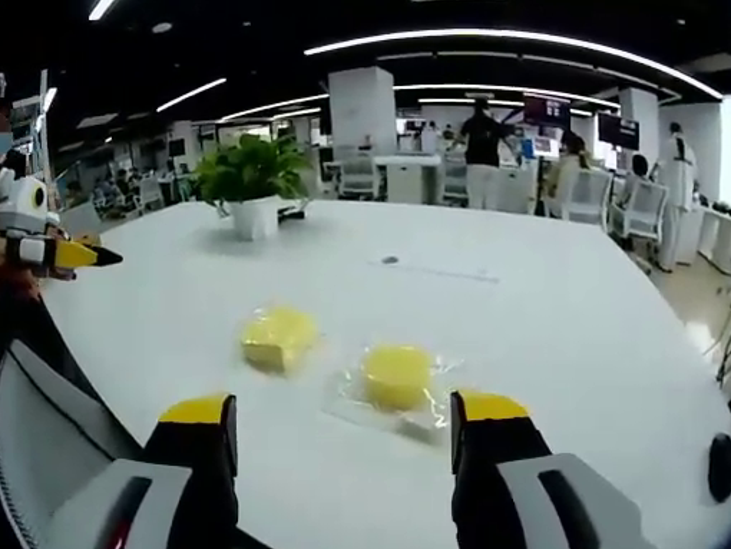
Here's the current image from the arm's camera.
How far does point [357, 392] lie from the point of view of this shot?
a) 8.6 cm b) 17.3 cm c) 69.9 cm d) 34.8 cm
d)
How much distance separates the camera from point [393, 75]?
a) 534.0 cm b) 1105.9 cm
a)
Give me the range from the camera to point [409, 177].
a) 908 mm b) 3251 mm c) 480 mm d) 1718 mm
b)
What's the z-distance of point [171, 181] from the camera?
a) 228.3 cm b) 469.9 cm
b)
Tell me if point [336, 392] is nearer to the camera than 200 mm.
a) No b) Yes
a)
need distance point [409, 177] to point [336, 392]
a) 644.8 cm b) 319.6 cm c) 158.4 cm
b)
